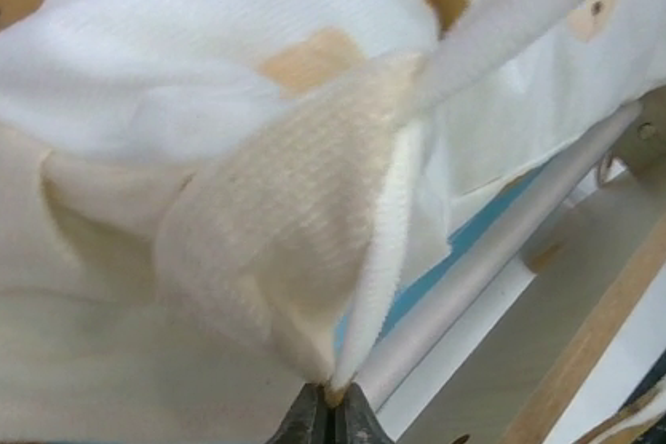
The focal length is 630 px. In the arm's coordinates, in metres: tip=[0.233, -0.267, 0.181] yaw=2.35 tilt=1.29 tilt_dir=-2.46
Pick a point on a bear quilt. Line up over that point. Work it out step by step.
Bear quilt: pixel (139, 301)
Where the gripper would land: (329, 395)
Error right in the image ≈ -0.045 m
Error up in the image ≈ 0.017 m
Image right, in the arm's axes = (cos(yaw), sin(yaw)) = (cos(2.35), sin(2.35)) = (-0.703, 0.711)
Image up, in the arm's axes = (-sin(yaw), cos(yaw)) = (-0.711, -0.703)
Move = error right × image right + error up × image up = -0.045 × (-0.703, 0.711) + 0.017 × (-0.711, -0.703) = (0.020, -0.044) m
Goal = tip + move = (0.233, -0.267) + (0.020, -0.044) = (0.253, -0.311) m
Distance to move = √(0.020² + (-0.044)²) = 0.048 m
Already lined up (within 0.02 m)? 0.048 ≥ 0.02, so no
